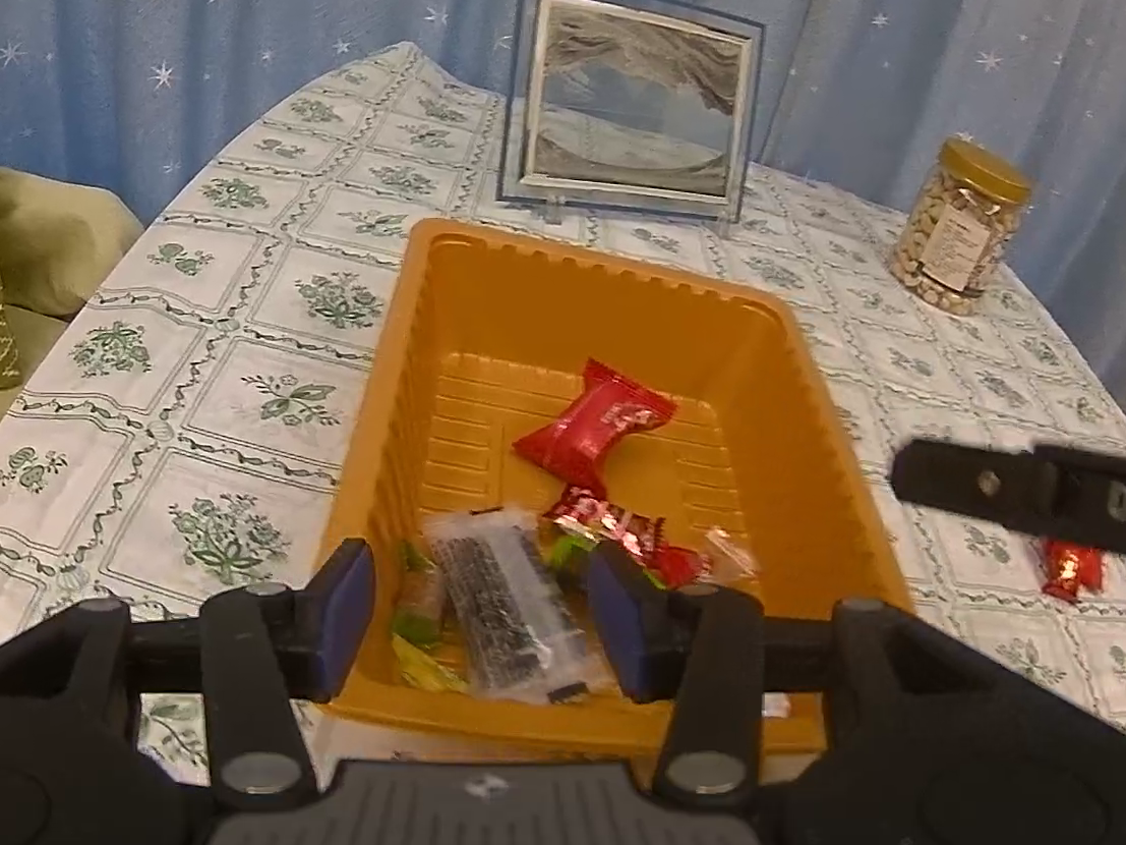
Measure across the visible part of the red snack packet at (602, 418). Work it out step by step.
Actual size ≈ 5.9 cm
Edge pixels: (555, 475), (634, 381)
Size in the image = √((634 - 555)² + (475 - 381)²) = 123 px
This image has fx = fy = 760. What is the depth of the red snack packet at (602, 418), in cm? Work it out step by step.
Distance from the camera = focal length × actual size / size in the image = 760 × 5.9 / 123 = 36.5 cm
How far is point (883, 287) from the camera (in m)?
0.594
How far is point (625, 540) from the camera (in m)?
0.304
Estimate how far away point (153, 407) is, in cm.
32.9
